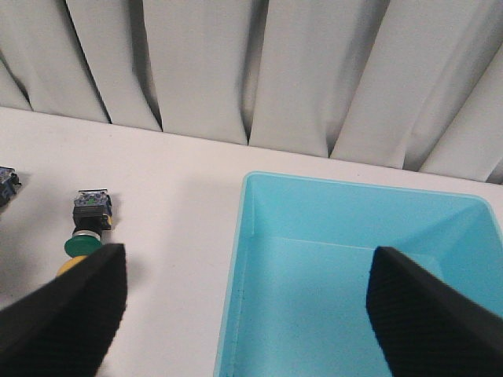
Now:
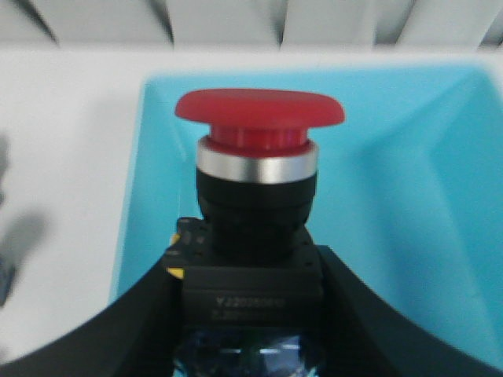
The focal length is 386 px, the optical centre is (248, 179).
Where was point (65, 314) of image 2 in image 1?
[154, 342]
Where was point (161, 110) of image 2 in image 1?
[252, 198]
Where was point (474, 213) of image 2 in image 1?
hidden
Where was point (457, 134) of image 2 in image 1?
[465, 247]
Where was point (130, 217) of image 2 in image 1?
[237, 270]
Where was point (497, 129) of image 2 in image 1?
[494, 248]
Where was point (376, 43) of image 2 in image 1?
[404, 167]
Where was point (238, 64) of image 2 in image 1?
[296, 168]
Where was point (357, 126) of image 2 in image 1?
[389, 230]
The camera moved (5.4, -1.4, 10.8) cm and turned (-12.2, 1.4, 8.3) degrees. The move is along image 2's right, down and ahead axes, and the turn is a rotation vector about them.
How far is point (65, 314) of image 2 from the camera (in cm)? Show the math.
Match in image 1: (154, 342)
Lens distortion: small
With the camera's turn undone = (154, 342) rotated by (12.2, -1.4, -8.3) degrees = (168, 264)
Disparity in x = 168 - 65 = 103 px
Pixels from centre = 168 - 248 = -80 px
Depth = (focal length * move right - pixels from centre * move ahead) / disparity = (386 * 5.4 - (-80) * 10.8) / 103 = (2084.4 - (-864)) / 103 = 2948.4 / 103 = 28.6 cm
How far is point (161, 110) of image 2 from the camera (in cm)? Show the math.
Match in image 1: (252, 198)
Lens distortion: small
With the camera's turn undone = (252, 198) rotated by (12.2, -1.4, -8.3) degrees = (239, 115)
Disparity in x = 239 - 161 = 78 px
Pixels from centre = 239 - 248 = -9 px
Depth = (focal length * move right - pixels from centre * move ahead) / disparity = (386 * 5.4 - (-9) * 10.8) / 78 = (2084.4 - (-97.2)) / 78 = 2181.6 / 78 = 28.0 cm
